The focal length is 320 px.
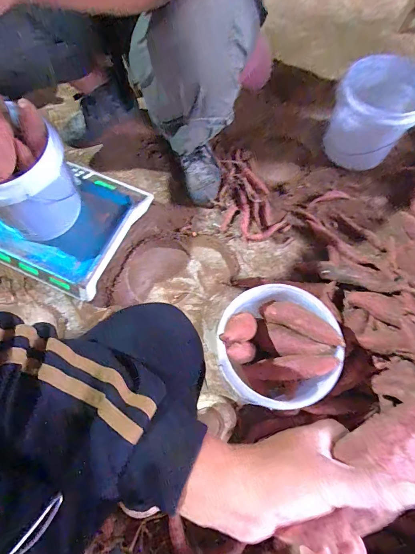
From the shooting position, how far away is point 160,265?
2.540 feet

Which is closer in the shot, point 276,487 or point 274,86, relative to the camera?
point 276,487

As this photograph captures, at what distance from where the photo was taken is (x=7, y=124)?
0.525 meters

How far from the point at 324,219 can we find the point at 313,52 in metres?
0.647

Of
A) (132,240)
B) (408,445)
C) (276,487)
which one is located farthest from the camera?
(132,240)

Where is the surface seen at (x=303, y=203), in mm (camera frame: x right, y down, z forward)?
(248, -191, 851)

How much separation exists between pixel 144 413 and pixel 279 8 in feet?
4.531

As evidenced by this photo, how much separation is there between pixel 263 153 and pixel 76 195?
22.79 inches

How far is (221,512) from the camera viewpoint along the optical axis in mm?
196

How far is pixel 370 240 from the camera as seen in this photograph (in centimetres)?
80.4

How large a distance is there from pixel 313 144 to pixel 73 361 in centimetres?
99.6

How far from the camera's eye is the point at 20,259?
0.651 meters

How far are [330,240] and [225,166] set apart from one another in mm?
324

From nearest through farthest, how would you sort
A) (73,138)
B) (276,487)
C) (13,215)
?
(276,487) < (13,215) < (73,138)

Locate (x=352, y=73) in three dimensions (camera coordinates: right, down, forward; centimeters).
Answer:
(34.6, -48.5, 80.1)

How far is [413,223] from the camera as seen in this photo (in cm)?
83.0

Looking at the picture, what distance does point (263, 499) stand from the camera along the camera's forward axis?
192 millimetres

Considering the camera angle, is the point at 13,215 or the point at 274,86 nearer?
the point at 13,215

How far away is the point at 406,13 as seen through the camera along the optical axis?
1.103 meters

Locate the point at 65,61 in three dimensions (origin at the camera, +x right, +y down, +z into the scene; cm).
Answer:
(-31.5, -47.3, 70.0)

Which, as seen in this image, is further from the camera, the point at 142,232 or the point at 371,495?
the point at 142,232

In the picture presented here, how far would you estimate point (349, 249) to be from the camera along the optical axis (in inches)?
30.91

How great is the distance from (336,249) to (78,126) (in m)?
0.768
